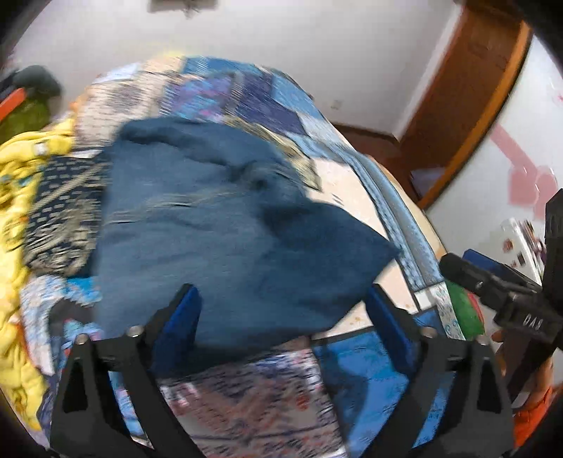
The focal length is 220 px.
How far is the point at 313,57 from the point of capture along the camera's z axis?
1147 millimetres

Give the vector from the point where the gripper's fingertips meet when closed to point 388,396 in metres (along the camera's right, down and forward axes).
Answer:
(0.104, 0.129, 0.012)

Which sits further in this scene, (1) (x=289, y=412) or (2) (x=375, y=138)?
(2) (x=375, y=138)

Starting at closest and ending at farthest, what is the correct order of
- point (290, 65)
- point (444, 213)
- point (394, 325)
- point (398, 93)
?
1. point (394, 325)
2. point (444, 213)
3. point (290, 65)
4. point (398, 93)

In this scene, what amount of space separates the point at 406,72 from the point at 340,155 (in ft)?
5.877

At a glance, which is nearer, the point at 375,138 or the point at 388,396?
the point at 388,396

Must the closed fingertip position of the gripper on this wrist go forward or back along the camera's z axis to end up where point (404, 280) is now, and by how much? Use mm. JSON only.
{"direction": "forward", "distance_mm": 142}

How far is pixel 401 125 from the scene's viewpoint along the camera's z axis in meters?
1.823

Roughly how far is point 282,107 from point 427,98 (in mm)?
1863

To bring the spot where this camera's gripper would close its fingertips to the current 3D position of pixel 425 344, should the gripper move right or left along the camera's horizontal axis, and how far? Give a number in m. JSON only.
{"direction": "right", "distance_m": 0.052}

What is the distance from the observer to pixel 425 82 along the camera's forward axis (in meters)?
1.375

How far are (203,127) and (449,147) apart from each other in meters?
1.965

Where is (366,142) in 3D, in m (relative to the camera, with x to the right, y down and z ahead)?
(0.804, -0.819, 1.839)

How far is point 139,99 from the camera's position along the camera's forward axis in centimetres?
37.2

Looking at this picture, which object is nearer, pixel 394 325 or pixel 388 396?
pixel 394 325

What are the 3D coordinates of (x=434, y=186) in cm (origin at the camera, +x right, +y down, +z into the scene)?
(89.8, -24.3, 102.2)

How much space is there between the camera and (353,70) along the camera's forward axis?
128.6cm

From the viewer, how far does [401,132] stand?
1.836 meters

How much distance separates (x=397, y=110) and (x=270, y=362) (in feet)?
7.680

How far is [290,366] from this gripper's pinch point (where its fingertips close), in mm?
91

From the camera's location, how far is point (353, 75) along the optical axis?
1324 mm

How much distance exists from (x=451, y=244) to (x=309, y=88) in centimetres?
144.5

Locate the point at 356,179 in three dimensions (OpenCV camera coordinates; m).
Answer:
(0.150, -0.097, 0.407)

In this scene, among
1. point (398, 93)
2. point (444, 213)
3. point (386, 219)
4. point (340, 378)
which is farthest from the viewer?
point (398, 93)

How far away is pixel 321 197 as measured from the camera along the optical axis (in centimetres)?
34.1

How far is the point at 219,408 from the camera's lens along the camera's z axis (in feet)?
0.389

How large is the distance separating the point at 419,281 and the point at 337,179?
237 mm
